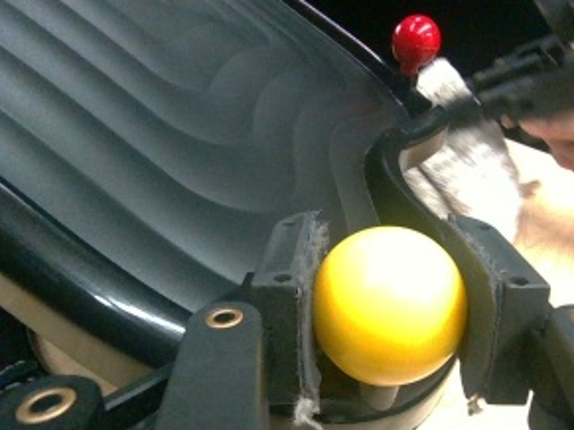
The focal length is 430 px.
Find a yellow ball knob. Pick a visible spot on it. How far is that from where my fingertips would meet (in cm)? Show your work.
Where the fingertips would meet: at (378, 265), depth: about 11.4 cm
Yellow ball knob: at (389, 300), depth: about 8.2 cm
Ahead = object depth - fingertip depth = 8.2 - 11.4 = -3.2 cm
Right of the fingertips: about 0.0 cm
Down from the fingertips: about 0.5 cm
Straight-line distance = sqrt(ahead^2 + right^2 + down^2) = sqrt((-3.2)^2 + 0.0^2 + 0.5^2) = 3.2 cm
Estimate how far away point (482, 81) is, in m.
0.331
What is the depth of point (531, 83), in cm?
28.9
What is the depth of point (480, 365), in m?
0.080
